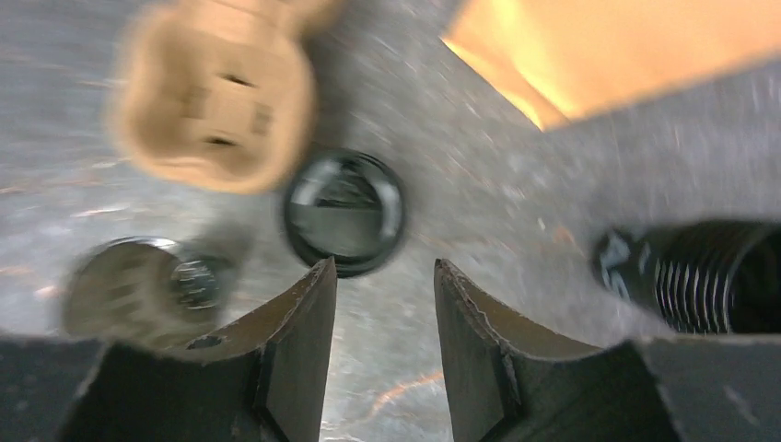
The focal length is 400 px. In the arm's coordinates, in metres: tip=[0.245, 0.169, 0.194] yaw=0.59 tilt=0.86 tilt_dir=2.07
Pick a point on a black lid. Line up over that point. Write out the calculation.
Black lid: pixel (343, 211)
Spot straight below the gripper: (364, 238)
Gap right in the picture ≈ -0.016 m
Gap up in the picture ≈ 0.021 m
Picture right, in the arm's axes = (cos(yaw), sin(yaw)) = (cos(0.59), sin(0.59)) = (0.831, 0.556)
Picture up, in the arm's axes = (-sin(yaw), cos(yaw)) = (-0.556, 0.831)
Move = gap right × picture right + gap up × picture up = -0.016 × (0.831, 0.556) + 0.021 × (-0.556, 0.831) = (-0.025, 0.009) m
New position = tip + move = (0.245, 0.169) + (-0.025, 0.009) = (0.220, 0.178) m
Length of the move = √((-0.025)² + 0.009²) = 0.027 m
Lined up before the move (within 0.02 m)? 0.027 ≥ 0.02, so no
